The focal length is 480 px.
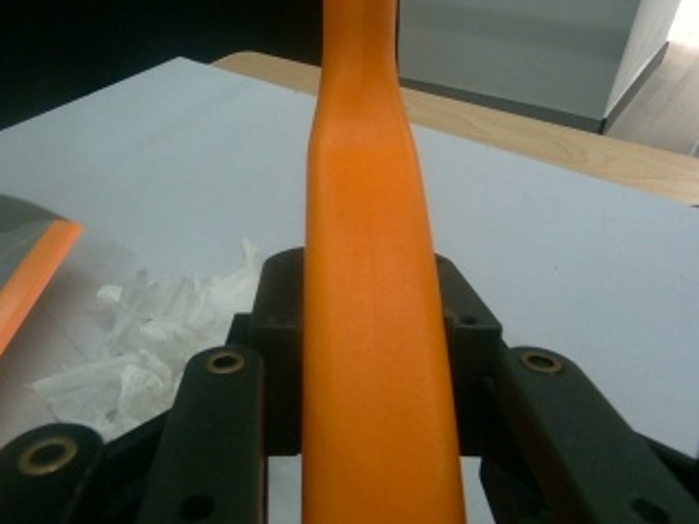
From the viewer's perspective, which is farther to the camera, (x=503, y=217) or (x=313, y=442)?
(x=503, y=217)

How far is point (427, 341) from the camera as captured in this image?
7.4 centimetres

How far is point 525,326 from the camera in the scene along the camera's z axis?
242 millimetres

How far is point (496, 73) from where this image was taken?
5.363ft

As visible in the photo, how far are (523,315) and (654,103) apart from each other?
1.839 meters

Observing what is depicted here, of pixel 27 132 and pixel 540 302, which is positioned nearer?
pixel 540 302

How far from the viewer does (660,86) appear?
5.926 ft

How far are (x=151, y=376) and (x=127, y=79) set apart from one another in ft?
1.435

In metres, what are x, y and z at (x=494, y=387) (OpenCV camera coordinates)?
(0.022, 0.020, 0.076)

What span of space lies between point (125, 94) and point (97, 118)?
52mm

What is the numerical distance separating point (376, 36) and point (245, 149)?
294mm

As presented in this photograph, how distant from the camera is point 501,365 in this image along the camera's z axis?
2.96 inches

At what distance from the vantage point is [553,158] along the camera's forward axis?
386 mm

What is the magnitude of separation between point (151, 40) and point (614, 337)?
579mm

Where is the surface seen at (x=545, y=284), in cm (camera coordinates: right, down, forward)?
(10.4, 1.2, 26.2)

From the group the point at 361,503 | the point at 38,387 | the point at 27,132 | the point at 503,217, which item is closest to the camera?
the point at 361,503

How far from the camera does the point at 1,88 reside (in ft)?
1.495

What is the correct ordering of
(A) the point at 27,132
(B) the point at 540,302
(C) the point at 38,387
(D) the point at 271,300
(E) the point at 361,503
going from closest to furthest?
(E) the point at 361,503, (D) the point at 271,300, (C) the point at 38,387, (B) the point at 540,302, (A) the point at 27,132

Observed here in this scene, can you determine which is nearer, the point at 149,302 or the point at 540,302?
the point at 149,302

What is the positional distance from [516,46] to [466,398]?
171.7 centimetres

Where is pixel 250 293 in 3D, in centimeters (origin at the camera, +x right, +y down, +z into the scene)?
(-4.6, 1.5, 21.4)

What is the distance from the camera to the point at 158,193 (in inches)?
13.44

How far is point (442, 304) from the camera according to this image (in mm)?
85
